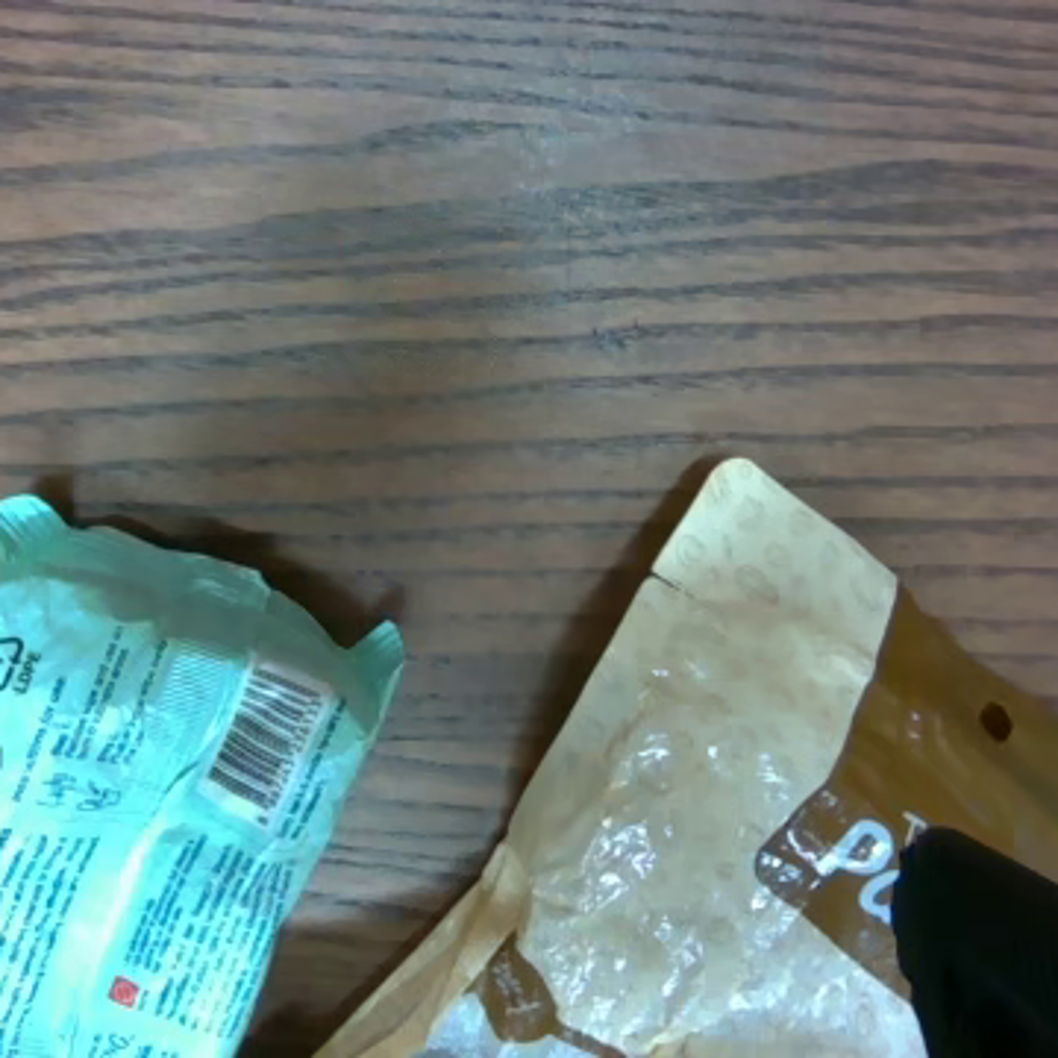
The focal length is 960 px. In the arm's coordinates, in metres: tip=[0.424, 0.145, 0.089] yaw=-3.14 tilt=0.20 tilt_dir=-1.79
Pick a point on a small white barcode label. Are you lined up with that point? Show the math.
Small white barcode label: at (283, 695)
Spot straight below the gripper: (421, 593)
Offset right in the image ≈ -0.025 m
Offset up in the image ≈ -0.013 m
Image right, in the arm's axes = (cos(yaw), sin(yaw)) = (cos(-3.14), sin(-3.14)) = (-1.000, -0.002)
Image up, in the arm's axes = (-sin(yaw), cos(yaw)) = (0.002, -1.000)
Move = offset right × image right + offset up × image up = -0.025 × (-1.000, -0.002) + (-0.013) × (0.002, -1.000) = (0.025, 0.013) m
Target = tip + move = (0.424, 0.145) + (0.025, 0.013) = (0.449, 0.158) m
Length of the move = √(0.025² + 0.013²) = 0.028 m
Lined up (within 0.02 m)? 0.028 ≥ 0.02, so no
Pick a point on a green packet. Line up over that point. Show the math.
Green packet: at (160, 709)
Spot straight below the gripper: (421, 593)
Offset right in the image ≈ -0.046 m
Offset up in the image ≈ -0.015 m
Image right, in the arm's axes = (cos(yaw), sin(yaw)) = (cos(-3.14), sin(-3.14)) = (-1.000, -0.002)
Image up, in the arm's axes = (-sin(yaw), cos(yaw)) = (0.002, -1.000)
Move = offset right × image right + offset up × image up = -0.046 × (-1.000, -0.002) + (-0.015) × (0.002, -1.000) = (0.046, 0.015) m
Target = tip + move = (0.424, 0.145) + (0.046, 0.015) = (0.470, 0.160) m
Length of the move = √(0.046² + 0.015²) = 0.048 m
Already lined up (within 0.02 m)? 0.048 ≥ 0.02, so no
